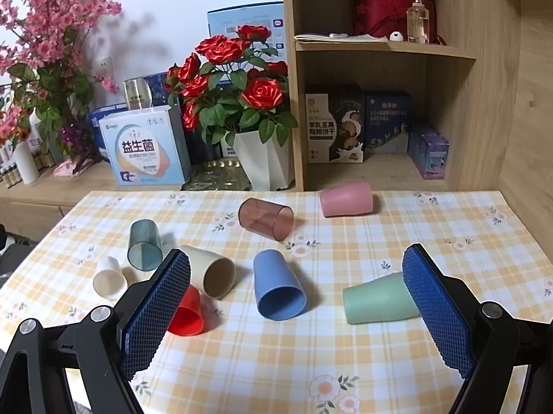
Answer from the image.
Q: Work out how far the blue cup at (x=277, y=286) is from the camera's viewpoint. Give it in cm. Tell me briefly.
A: Roughly 37.2 centimeters from the viewpoint.
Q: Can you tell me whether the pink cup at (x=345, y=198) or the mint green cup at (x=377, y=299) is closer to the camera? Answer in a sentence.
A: That would be the mint green cup.
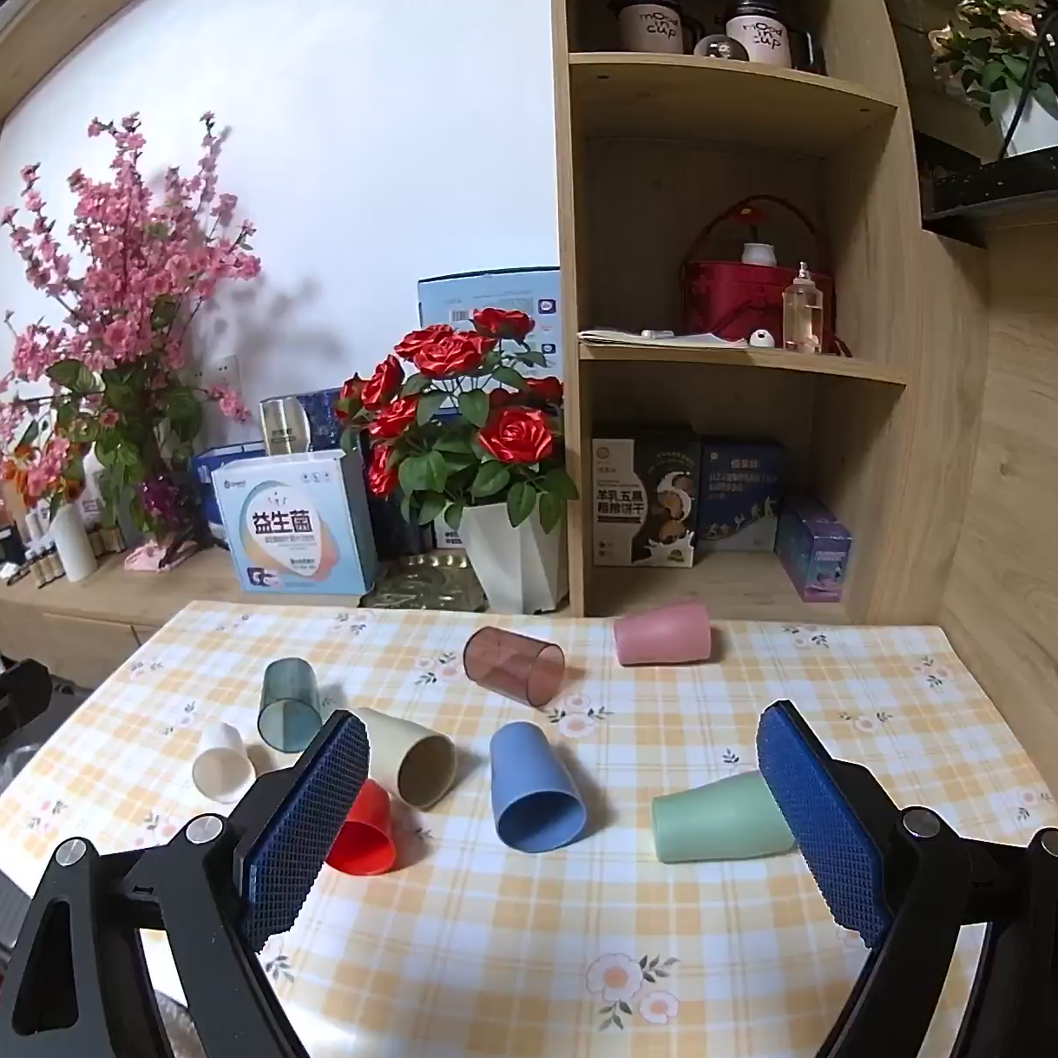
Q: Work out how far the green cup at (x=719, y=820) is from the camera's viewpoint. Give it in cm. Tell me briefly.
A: Roughly 35.2 centimeters from the viewpoint.
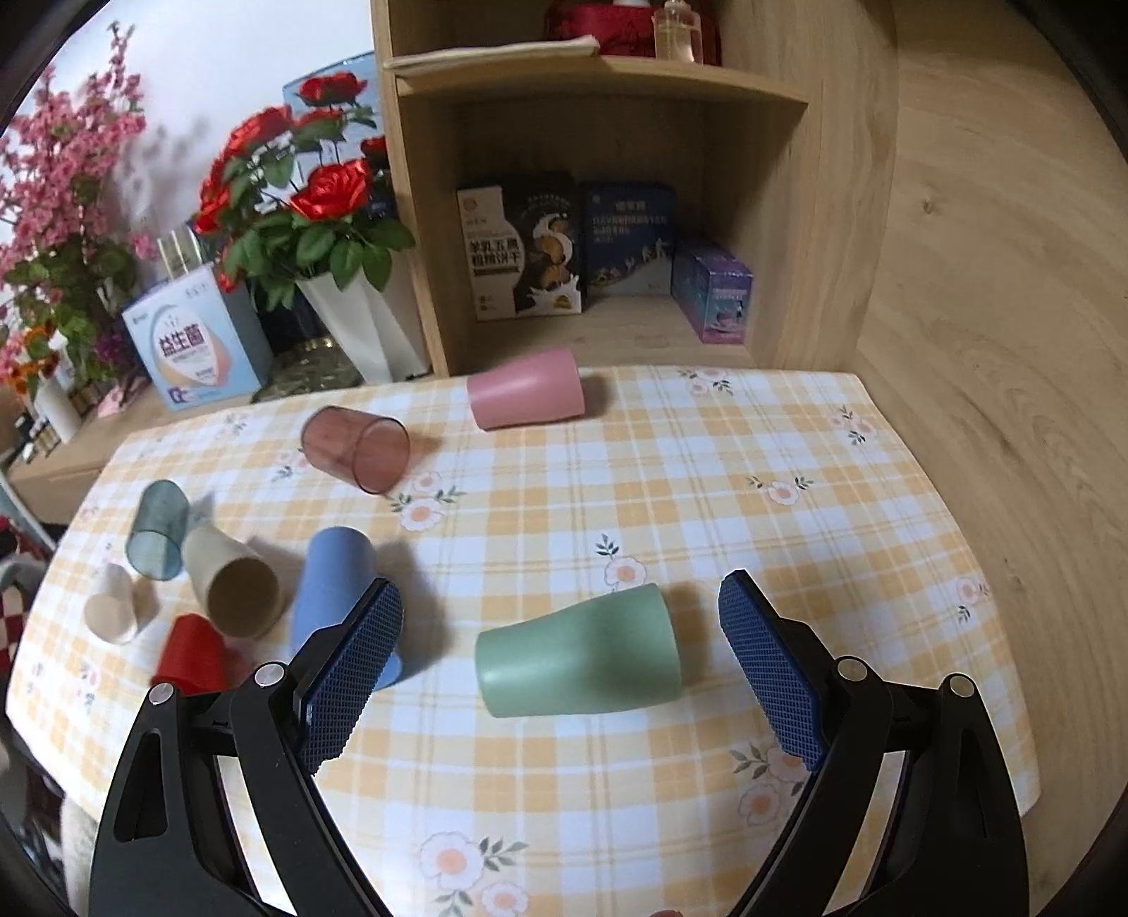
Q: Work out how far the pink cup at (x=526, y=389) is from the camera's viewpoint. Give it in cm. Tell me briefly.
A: Roughly 39.7 centimeters from the viewpoint.
